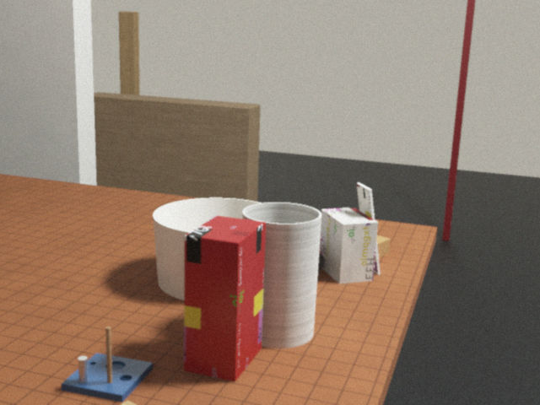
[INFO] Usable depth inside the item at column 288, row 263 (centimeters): 15
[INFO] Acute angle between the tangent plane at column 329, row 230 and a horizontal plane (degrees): 90
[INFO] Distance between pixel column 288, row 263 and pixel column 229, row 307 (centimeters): 10
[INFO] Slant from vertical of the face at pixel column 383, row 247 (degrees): 0
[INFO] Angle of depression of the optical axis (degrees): 15
